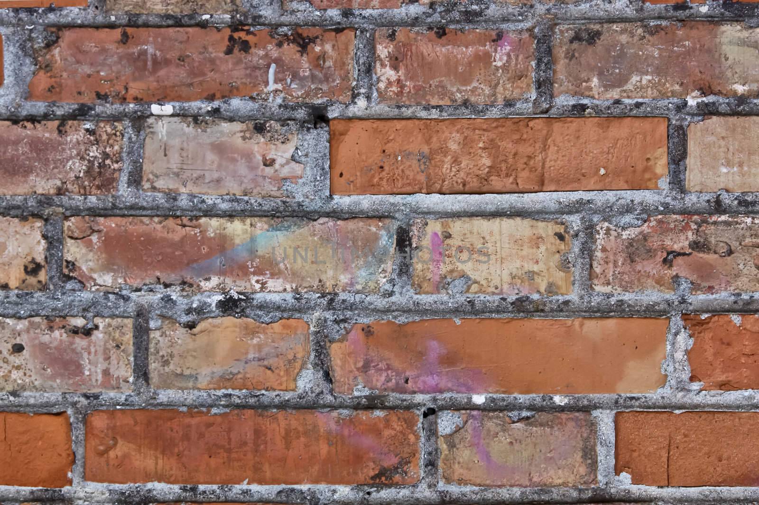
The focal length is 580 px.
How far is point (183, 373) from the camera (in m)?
0.411
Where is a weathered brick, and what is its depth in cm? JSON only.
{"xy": [489, 156], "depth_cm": 40.3}
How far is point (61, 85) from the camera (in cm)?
40.2
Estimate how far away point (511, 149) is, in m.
0.403
